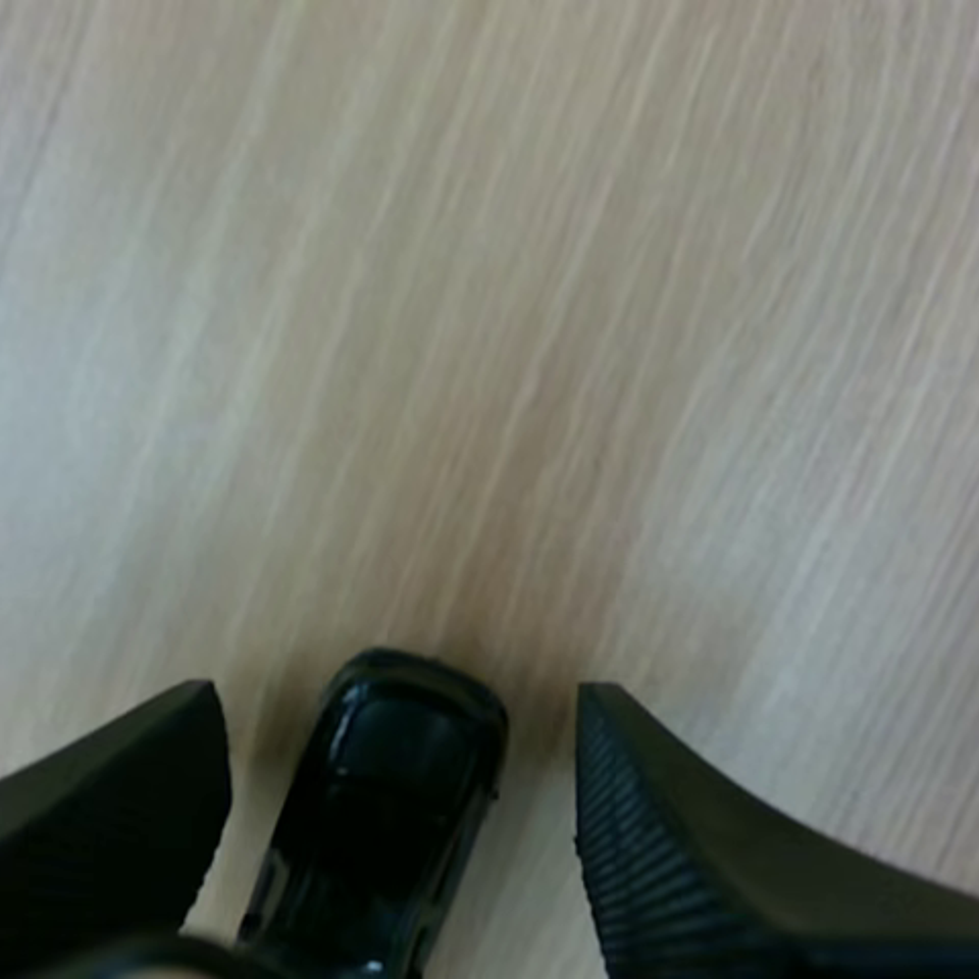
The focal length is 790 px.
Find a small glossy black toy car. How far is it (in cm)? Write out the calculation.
Pixel: (396, 776)
Endpoints: (290, 789), (466, 860)
Size in the image = √((466 - 290)² + (860 - 789)²) = 190 px
Actual size ≈ 2.7 cm
Distance = focal length · actual size / size in the image = 790 · 2.7 / 190 = 11.2 cm
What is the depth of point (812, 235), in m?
0.121
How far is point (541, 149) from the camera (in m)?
0.120
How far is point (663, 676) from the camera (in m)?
0.128
